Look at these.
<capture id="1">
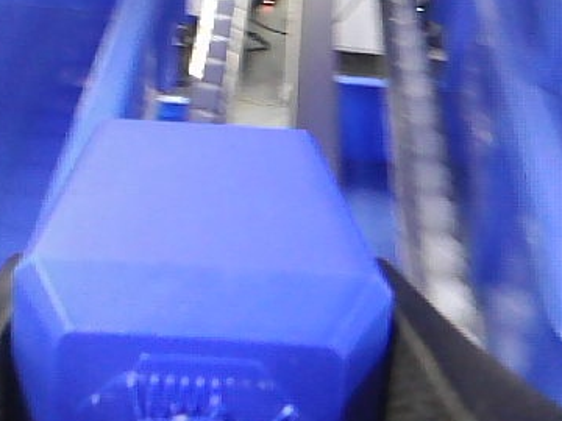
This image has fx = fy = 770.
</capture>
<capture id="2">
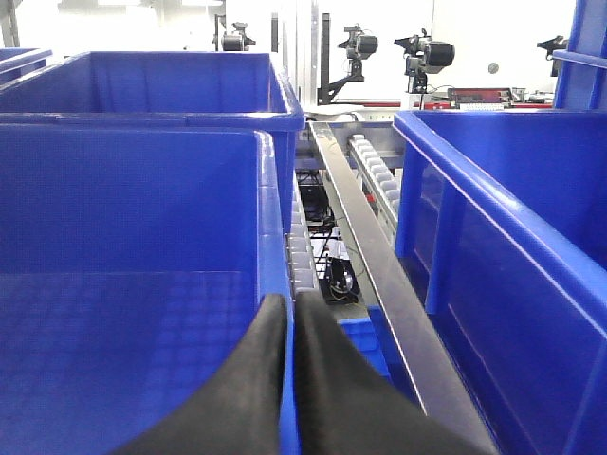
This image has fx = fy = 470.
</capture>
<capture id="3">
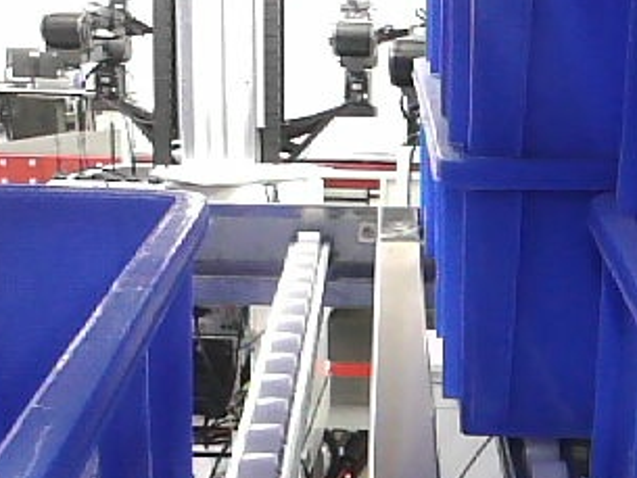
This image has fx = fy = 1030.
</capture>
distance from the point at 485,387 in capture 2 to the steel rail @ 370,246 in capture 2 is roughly 204 mm
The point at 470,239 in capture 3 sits 550 mm from the camera.
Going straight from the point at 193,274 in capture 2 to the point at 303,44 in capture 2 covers 1877 mm.
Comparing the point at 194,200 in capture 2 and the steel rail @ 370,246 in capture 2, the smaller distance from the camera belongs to the point at 194,200 in capture 2.
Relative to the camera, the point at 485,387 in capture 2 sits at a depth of 350 mm.
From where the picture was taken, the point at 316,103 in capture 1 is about 582 mm away.
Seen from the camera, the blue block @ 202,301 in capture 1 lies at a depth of 88 mm.
